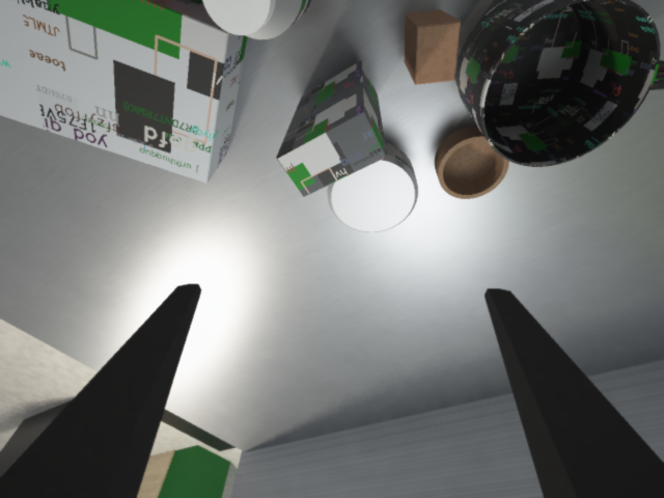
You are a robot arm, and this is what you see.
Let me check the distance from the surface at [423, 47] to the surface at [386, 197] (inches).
5.2 inches
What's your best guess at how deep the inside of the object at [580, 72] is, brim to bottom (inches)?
3.2 inches
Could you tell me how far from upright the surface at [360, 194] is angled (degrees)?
90 degrees
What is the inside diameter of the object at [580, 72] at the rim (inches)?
3.7 inches
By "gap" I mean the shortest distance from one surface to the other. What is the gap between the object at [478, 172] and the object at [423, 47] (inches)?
2.5 inches
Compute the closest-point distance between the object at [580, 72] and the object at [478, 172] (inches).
0.2 inches
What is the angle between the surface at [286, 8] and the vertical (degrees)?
20 degrees
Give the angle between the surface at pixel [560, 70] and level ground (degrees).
0 degrees
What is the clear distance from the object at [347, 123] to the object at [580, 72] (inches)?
2.5 inches
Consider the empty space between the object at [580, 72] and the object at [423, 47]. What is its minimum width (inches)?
0.6 inches
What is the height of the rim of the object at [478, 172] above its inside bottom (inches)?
0.9 inches
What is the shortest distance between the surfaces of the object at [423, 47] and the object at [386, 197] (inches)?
2.6 inches
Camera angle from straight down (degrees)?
40 degrees
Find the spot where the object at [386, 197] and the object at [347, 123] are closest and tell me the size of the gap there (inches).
1.1 inches
